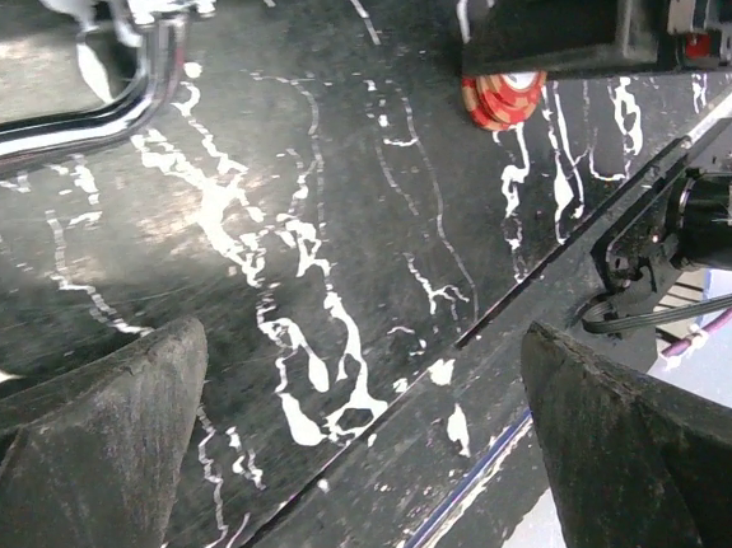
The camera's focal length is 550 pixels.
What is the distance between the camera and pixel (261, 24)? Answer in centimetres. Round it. 17
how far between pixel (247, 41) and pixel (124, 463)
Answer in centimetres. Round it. 13
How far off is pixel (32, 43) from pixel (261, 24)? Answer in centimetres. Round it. 6
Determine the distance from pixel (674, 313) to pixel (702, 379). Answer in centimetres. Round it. 17
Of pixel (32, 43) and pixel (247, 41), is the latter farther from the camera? Yes
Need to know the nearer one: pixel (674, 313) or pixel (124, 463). pixel (124, 463)
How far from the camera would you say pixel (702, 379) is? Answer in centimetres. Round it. 44
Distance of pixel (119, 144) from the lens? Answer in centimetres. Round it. 15
